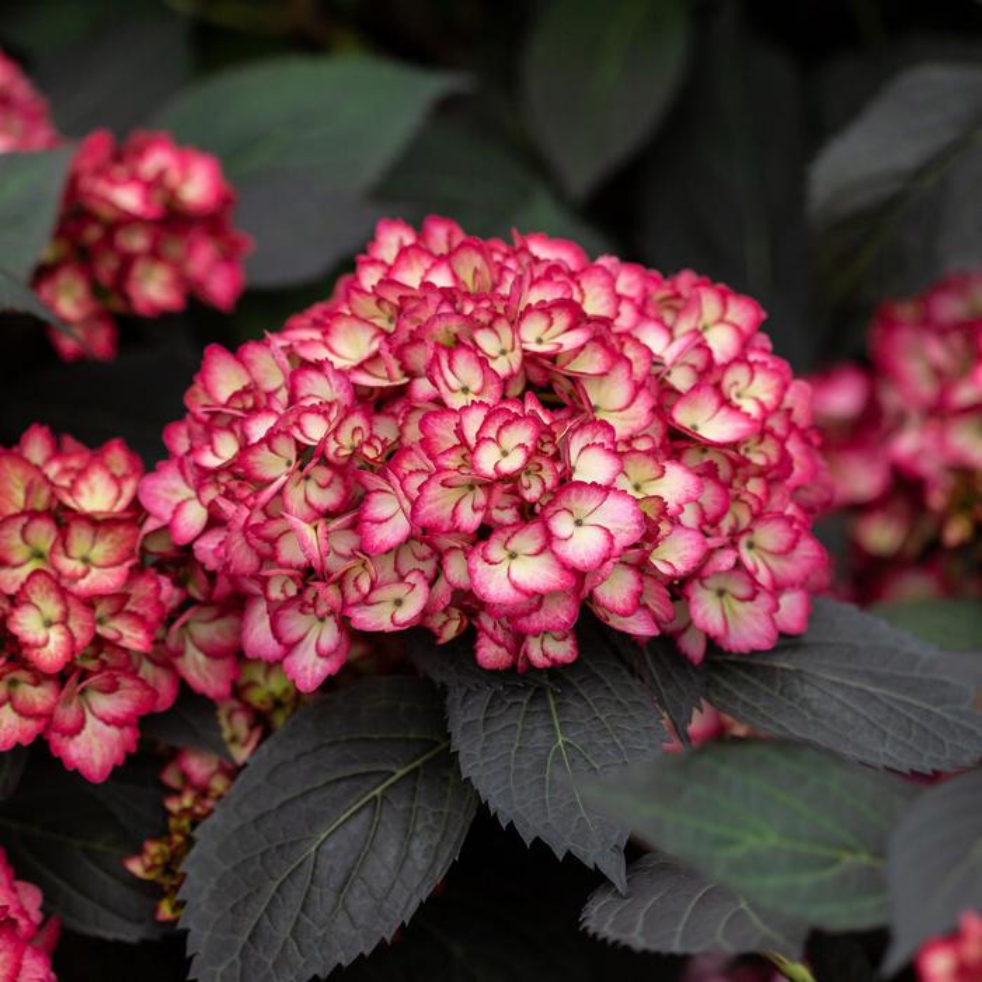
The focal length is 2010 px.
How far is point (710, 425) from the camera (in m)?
0.58
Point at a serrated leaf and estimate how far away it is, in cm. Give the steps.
Pixel: (769, 825)
Opposite edges: (587, 786), (884, 856)
Size in pixels = √((884 - 587)² + (856 - 786)²) = 305 px
True size ≈ 7.5 cm
Distance from the camera = focal length × true size / size in pixels = 2010 × 7.5 / 305 = 49.4 cm
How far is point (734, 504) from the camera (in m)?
0.59
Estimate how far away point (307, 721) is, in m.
0.60
